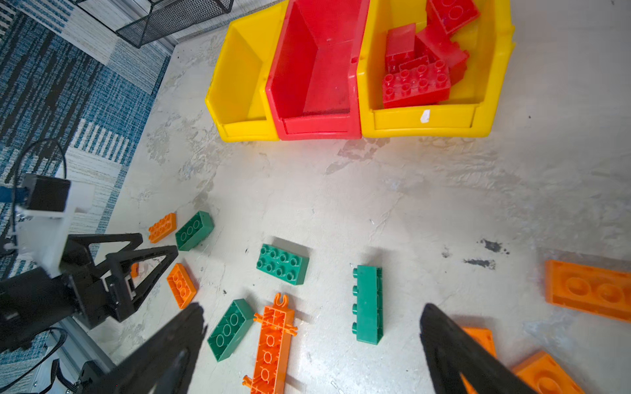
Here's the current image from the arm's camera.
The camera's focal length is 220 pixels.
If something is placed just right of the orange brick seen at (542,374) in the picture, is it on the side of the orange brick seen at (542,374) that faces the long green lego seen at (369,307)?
no

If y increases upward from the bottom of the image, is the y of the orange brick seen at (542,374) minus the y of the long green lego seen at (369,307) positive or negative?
negative

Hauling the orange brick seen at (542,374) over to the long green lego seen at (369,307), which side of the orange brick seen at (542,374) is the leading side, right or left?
left

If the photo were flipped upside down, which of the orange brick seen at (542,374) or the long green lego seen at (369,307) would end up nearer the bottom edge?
the long green lego

